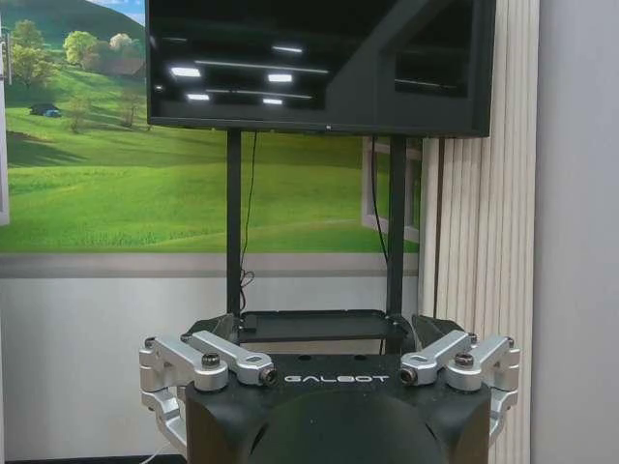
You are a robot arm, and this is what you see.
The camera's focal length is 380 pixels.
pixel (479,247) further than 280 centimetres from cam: No
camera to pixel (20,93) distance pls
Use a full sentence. The camera sees pixel (20,93) at a depth of 121 centimetres.
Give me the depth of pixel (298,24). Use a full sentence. The camera sees pixel (298,24) at a depth of 102 centimetres.
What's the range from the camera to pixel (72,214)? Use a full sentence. The camera is separated from pixel (72,214) by 125 centimetres.
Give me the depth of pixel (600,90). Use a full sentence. From the viewpoint of this photo, pixel (600,90) is 103 centimetres away.
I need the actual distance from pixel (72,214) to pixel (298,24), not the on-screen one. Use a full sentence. As the crow flies, pixel (72,214) to pixel (298,24) is 94 centimetres.
